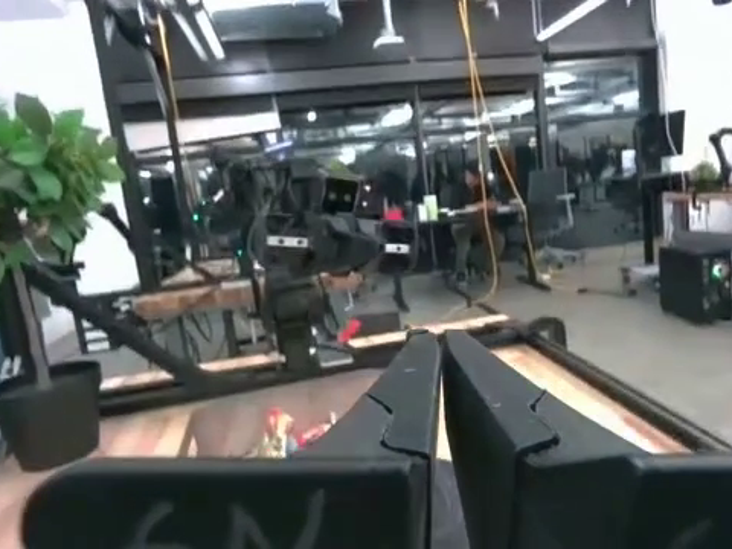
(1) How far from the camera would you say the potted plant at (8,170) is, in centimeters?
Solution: 49
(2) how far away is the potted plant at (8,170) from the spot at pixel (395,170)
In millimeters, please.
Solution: 4391
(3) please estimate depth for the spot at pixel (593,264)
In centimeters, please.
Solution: 484
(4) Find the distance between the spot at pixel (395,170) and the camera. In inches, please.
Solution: 187
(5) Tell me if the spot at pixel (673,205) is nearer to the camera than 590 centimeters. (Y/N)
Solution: Y
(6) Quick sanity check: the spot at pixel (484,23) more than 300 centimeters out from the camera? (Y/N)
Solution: Y
